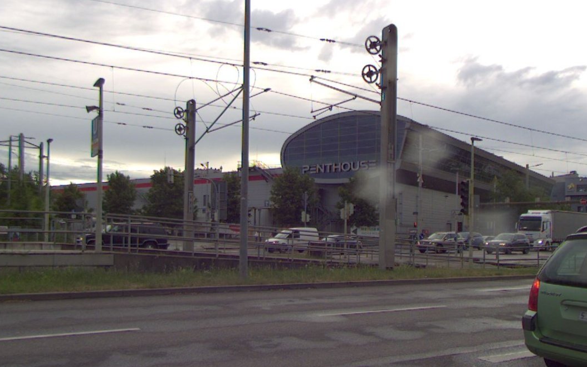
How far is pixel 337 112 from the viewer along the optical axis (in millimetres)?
80202

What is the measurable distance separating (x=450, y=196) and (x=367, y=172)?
43239mm

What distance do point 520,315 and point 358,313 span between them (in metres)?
3.88

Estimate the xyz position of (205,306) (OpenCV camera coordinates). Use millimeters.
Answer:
(-1472, 1971, 9034)

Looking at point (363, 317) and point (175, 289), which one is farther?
point (175, 289)

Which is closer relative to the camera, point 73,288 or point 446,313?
point 446,313

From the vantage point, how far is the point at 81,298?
9472mm

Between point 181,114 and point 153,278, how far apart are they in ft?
54.0

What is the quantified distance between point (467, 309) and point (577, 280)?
5.05 m

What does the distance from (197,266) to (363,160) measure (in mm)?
65806

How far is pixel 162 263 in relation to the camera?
1367 centimetres

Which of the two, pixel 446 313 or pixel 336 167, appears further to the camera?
pixel 336 167

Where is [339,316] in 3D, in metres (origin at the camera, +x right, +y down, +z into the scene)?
(0.72, 2.02, 8.61)

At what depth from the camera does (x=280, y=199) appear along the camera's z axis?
70.7m

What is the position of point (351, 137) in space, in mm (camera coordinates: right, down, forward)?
(8087, -6254, 78400)

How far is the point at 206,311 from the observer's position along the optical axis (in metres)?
8.45

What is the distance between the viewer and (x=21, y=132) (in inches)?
1648

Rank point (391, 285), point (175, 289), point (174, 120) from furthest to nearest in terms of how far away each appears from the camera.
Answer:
point (174, 120), point (391, 285), point (175, 289)

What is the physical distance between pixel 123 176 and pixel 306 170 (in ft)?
89.5

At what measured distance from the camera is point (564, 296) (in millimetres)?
4919

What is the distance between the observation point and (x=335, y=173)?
79.5 m

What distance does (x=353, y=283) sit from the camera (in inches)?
519

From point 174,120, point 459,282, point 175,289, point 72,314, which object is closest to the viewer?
point 72,314
